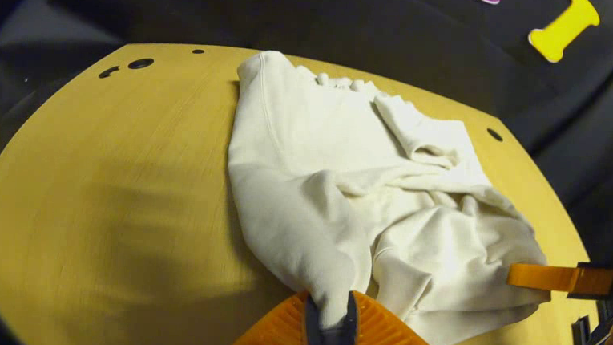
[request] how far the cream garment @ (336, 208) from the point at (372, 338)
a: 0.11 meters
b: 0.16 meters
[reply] a: 0.11 meters
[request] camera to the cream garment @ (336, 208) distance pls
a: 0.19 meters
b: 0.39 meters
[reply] a: 0.19 meters
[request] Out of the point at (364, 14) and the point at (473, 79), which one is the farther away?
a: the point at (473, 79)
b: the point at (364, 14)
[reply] a: the point at (473, 79)
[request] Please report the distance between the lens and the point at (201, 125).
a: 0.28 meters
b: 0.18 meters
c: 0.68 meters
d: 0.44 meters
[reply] a: 0.28 meters
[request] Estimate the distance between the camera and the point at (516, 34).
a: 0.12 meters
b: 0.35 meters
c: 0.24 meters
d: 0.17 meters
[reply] b: 0.35 meters
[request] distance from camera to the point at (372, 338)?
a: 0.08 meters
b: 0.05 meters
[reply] a: 0.08 meters
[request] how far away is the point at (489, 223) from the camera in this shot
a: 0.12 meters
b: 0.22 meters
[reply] b: 0.22 meters
